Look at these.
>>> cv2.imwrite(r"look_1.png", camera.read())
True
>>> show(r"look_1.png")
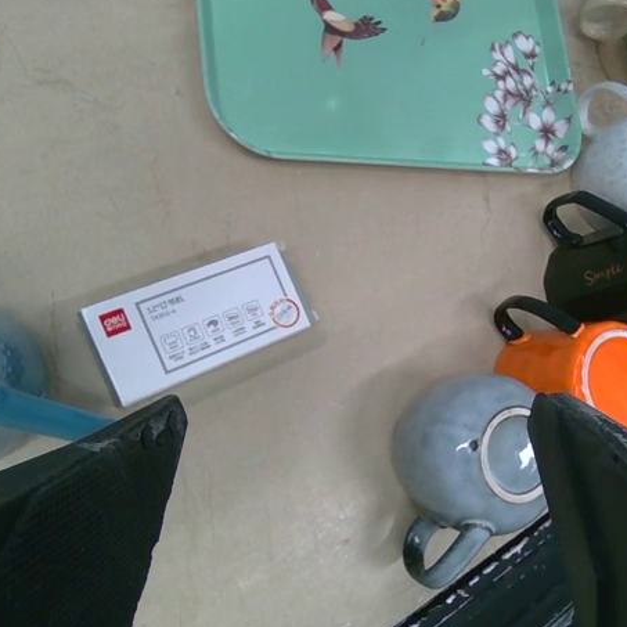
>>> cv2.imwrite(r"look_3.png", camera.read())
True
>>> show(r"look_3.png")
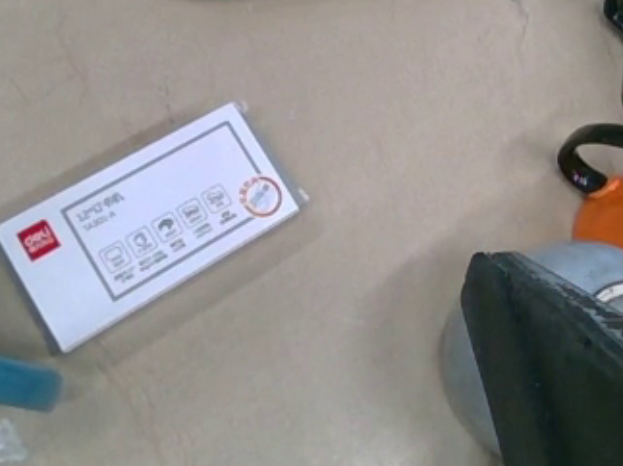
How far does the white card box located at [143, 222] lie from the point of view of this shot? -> Around 32.7 centimeters.
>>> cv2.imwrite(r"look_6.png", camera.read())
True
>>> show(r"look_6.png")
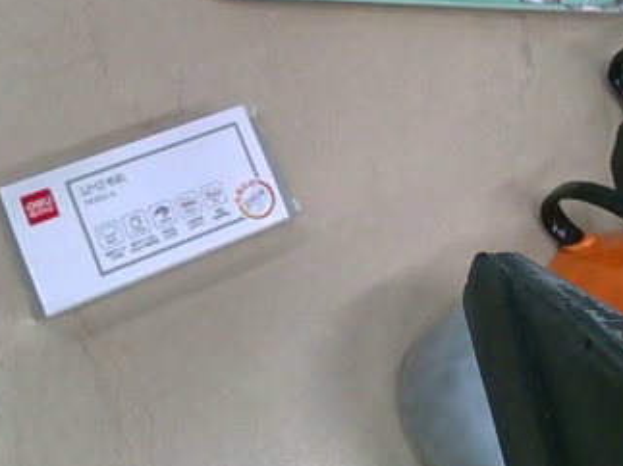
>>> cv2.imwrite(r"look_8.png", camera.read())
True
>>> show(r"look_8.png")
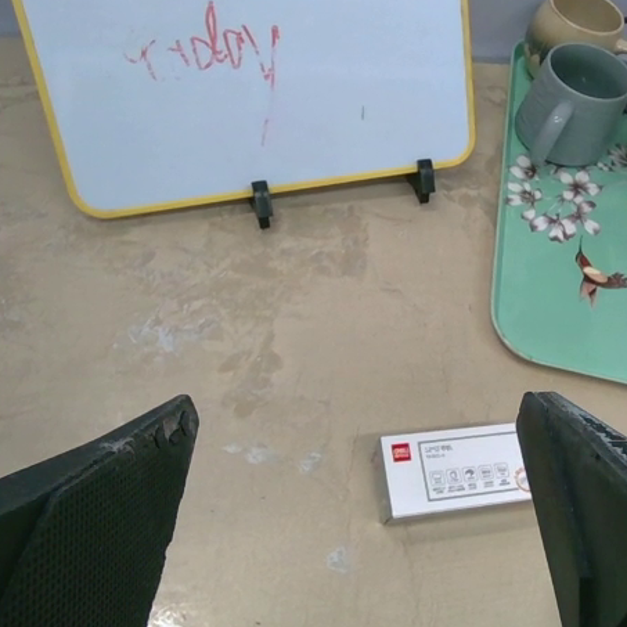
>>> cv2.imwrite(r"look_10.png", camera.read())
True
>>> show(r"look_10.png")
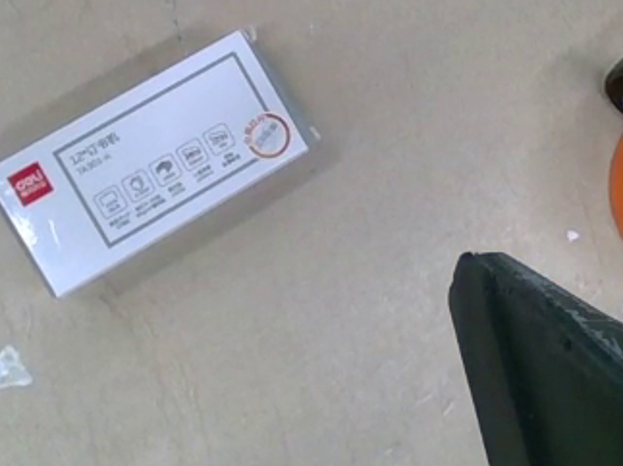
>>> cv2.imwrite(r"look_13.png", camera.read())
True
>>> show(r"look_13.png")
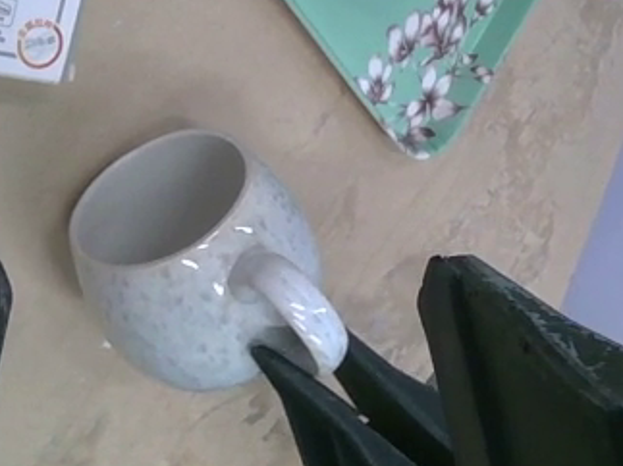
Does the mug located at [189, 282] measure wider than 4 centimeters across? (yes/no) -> Yes.
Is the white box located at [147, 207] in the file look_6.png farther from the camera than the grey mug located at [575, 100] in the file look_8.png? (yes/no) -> No.
